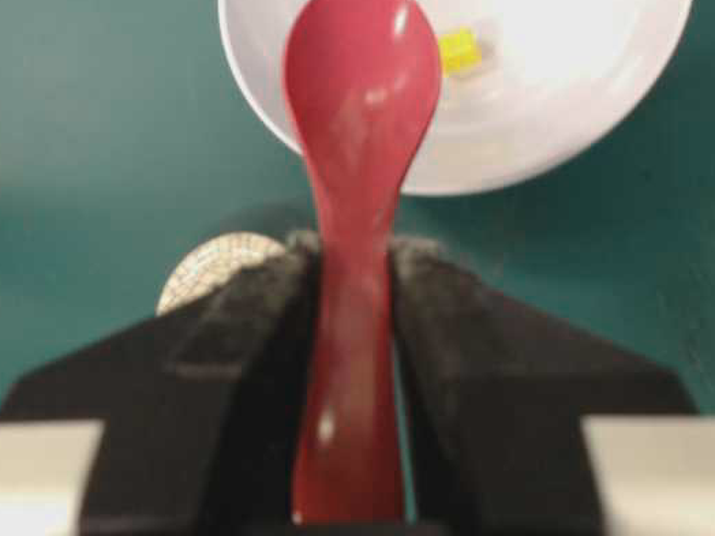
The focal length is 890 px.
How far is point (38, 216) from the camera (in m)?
0.364
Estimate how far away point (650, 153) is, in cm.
31.9
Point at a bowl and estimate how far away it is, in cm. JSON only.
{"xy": [579, 4], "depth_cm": 32.0}
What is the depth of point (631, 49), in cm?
28.2
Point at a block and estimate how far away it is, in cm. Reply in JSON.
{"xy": [459, 51], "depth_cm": 31.6}
